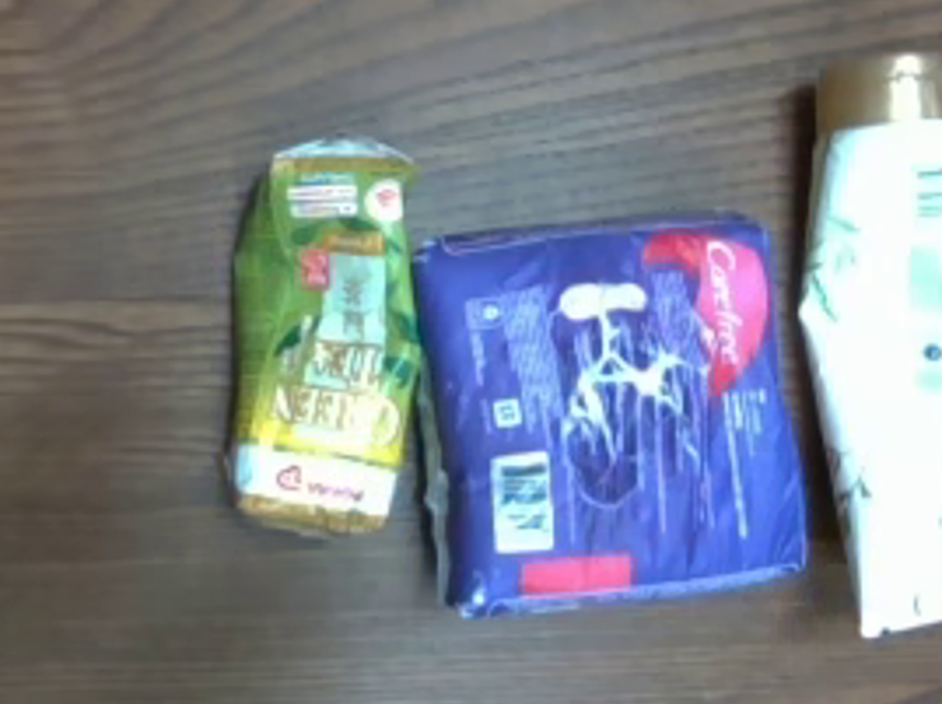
Prompt: If the white tube at [901, 306] and the purple pack at [614, 495] swapped places, which one would move leftward in the picture, the purple pack at [614, 495] or the white tube at [901, 306]?
[1] the purple pack
[2] the white tube
Response: [2] the white tube

Prompt: If you subtract the horizontal image position of the purple pack at [614, 495] from that of the white tube at [901, 306], measured from the left edge, is the result positive?
[1] no
[2] yes
Response: [2] yes

